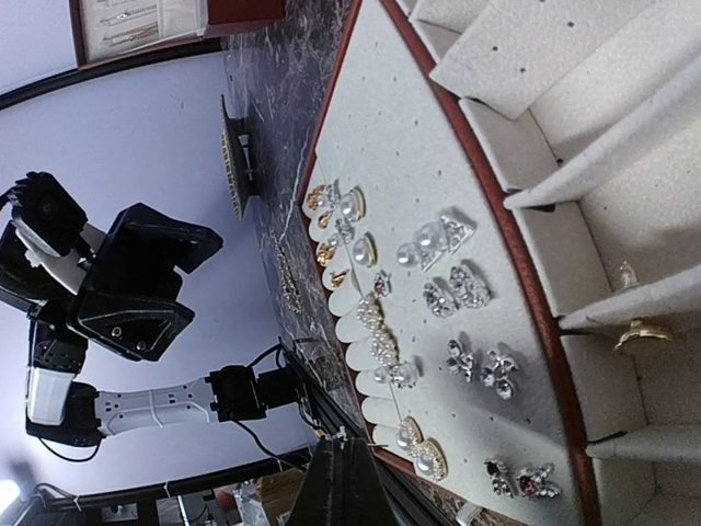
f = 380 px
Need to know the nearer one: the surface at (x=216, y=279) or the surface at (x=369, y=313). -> the surface at (x=369, y=313)
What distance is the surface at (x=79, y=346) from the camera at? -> 29.1cm
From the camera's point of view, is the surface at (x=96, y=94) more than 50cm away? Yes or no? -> yes
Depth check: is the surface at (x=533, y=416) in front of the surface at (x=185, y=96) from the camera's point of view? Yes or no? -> yes
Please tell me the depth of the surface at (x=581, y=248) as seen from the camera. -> 6.4cm
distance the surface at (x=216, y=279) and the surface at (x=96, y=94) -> 55.1cm
